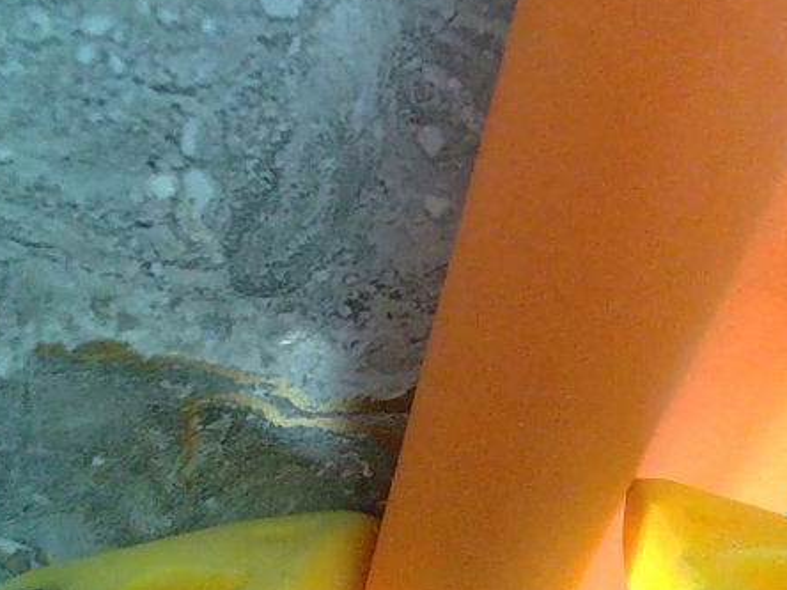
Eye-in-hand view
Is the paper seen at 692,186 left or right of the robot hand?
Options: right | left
right
